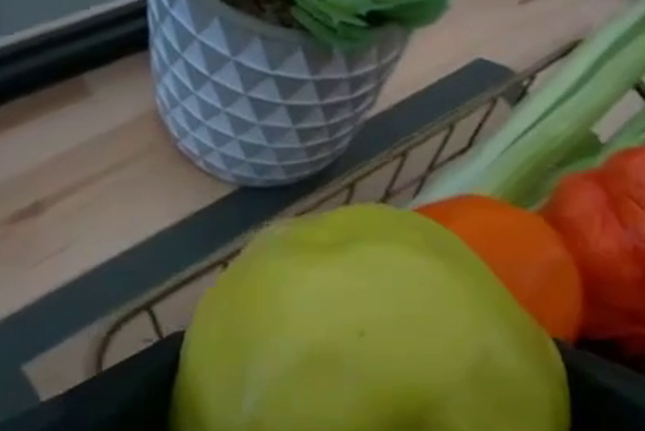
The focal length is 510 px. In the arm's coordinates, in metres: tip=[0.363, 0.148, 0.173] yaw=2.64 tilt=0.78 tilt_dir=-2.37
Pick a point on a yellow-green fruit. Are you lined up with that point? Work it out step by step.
Yellow-green fruit: at (365, 379)
Where the gripper would land if lowered straight down: (367, 362)
Offset right in the picture ≈ -0.014 m
Offset up in the picture ≈ -0.010 m
Picture right, in the arm's axes = (cos(yaw), sin(yaw)) = (cos(2.64), sin(2.64)) = (-0.877, 0.481)
Picture up, in the arm's axes = (-sin(yaw), cos(yaw)) = (-0.481, -0.877)
Move = offset right * picture right + offset up * picture up = -0.014 * (-0.877, 0.481) + (-0.010) * (-0.481, -0.877) = (0.017, 0.002) m
Goal = tip + move = (0.363, 0.148) + (0.017, 0.002) = (0.380, 0.150) m
Distance to move = sqrt(0.017^2 + 0.002^2) = 0.017 m
Lined up (within 0.02 m)? 0.017 < 0.02, so yes
